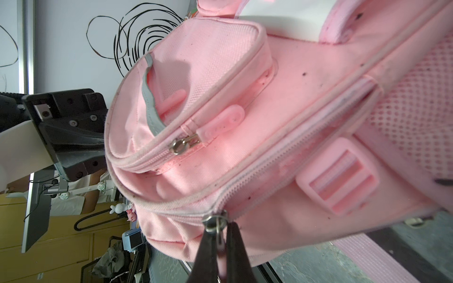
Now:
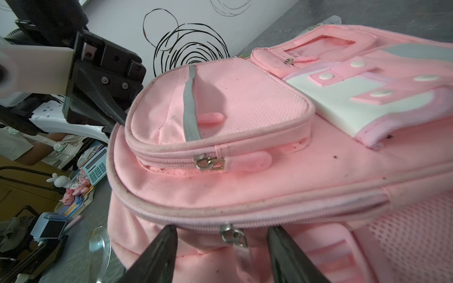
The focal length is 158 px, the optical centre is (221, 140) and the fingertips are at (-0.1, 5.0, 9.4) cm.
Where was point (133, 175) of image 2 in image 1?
[138, 185]
